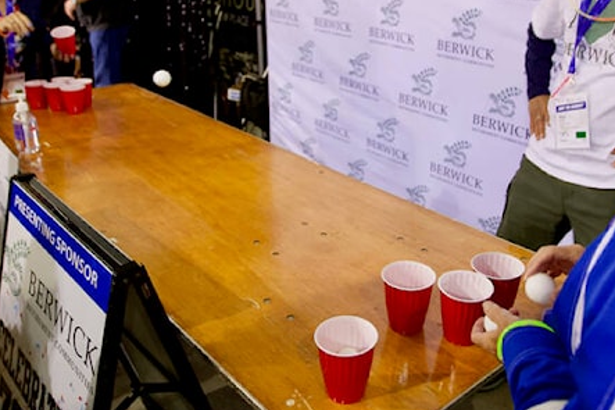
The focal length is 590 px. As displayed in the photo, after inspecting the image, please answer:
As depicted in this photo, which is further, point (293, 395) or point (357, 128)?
point (357, 128)

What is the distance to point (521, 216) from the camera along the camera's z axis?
204 cm

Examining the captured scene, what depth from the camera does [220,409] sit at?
2.32 m

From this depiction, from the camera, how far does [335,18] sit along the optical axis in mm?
3653

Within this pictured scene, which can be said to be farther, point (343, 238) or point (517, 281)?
point (343, 238)

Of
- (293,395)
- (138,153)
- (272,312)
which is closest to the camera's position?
(293,395)

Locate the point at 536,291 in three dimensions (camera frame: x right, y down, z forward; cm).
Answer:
(40, 15, 103)

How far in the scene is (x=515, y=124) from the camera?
2837 mm

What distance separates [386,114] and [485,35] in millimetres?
868

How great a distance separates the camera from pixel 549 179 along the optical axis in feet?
6.36

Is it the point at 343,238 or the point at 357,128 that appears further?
the point at 357,128

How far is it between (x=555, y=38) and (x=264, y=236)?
1290 millimetres

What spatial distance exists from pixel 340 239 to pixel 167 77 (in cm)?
210

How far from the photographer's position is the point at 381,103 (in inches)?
140

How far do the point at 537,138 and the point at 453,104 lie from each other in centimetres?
111

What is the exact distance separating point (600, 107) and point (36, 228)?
1627 millimetres

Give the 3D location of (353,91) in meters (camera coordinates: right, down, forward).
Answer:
(0.30, -0.74, 3.72)

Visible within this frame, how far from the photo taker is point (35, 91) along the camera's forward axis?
2791 mm

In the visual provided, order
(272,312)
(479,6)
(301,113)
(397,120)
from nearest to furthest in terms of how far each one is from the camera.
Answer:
(272,312) → (479,6) → (397,120) → (301,113)

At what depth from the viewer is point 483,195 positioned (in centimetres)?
312

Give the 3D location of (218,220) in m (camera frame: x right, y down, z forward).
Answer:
(-0.25, 0.04, 1.72)

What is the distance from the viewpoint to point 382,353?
1181mm

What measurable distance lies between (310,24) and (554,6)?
7.14 feet
